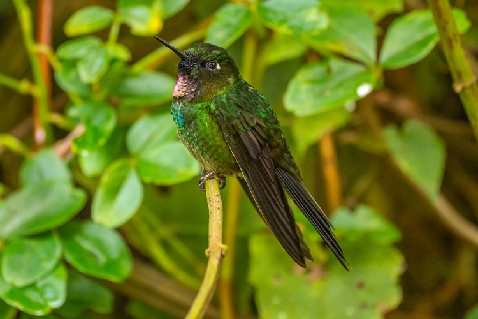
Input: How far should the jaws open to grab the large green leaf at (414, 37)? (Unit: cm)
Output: 1.7 cm.
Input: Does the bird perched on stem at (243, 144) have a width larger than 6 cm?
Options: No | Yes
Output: No
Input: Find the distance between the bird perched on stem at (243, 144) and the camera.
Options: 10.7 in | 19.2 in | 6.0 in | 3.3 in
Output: 10.7 in
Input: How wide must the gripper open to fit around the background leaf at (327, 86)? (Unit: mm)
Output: 18 mm.
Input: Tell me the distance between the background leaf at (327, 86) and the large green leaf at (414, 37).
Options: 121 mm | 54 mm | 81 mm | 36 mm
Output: 36 mm
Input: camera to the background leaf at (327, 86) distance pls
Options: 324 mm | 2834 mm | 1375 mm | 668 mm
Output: 324 mm
